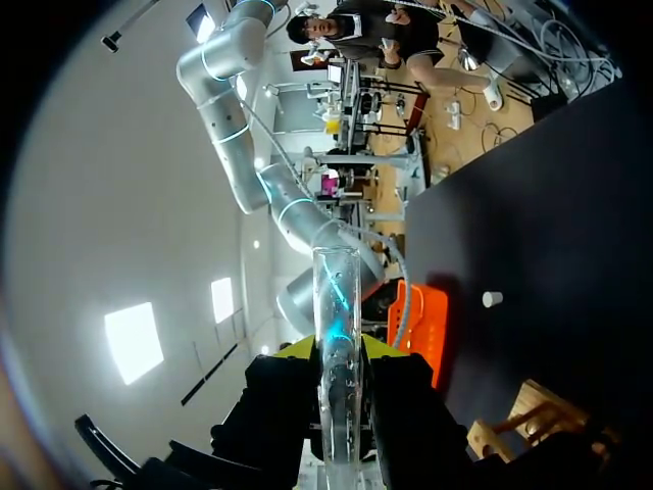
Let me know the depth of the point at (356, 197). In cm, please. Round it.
approx. 489 centimetres
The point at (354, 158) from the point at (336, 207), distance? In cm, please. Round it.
approx. 275 centimetres
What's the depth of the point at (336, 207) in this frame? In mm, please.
approx. 4959 millimetres
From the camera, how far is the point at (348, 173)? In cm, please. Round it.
approx. 403 centimetres
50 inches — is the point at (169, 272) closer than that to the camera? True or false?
false
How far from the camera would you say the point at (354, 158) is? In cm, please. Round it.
approx. 221 centimetres
